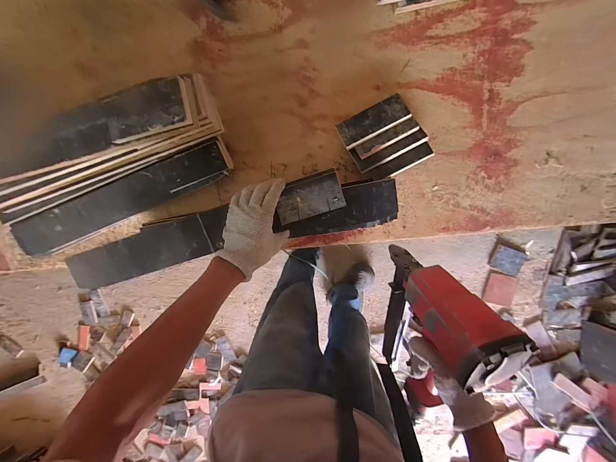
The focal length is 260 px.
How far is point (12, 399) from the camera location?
1610 mm

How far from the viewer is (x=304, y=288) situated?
82.7 centimetres

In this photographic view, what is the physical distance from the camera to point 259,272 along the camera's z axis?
4.390ft

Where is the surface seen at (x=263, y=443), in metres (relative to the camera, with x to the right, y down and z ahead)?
(-0.058, 0.275, 0.337)

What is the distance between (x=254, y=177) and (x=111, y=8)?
0.448m

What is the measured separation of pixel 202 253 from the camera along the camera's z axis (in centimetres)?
51.1

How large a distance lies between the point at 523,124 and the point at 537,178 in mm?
123

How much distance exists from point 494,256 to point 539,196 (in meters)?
0.809

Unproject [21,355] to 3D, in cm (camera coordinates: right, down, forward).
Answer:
(-162.3, 70.3, 147.1)

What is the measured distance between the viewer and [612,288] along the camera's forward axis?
1371 millimetres

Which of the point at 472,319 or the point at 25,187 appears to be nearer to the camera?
the point at 472,319

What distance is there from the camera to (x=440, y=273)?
1.212 feet

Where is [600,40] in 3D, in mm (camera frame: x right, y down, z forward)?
(606, -395, 539)

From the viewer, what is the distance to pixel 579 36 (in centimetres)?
54.1

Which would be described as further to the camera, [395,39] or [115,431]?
[395,39]

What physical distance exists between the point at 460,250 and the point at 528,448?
4.157 feet

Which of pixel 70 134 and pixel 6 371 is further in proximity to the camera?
pixel 6 371

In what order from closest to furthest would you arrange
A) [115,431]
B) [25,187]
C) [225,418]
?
[115,431], [225,418], [25,187]

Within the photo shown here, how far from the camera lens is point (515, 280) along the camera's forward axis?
1324 mm

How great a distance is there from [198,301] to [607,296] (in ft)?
6.714

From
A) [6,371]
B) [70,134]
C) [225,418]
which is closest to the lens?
[225,418]

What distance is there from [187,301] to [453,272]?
1.329 metres

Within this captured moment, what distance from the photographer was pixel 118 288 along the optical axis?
1.401 meters
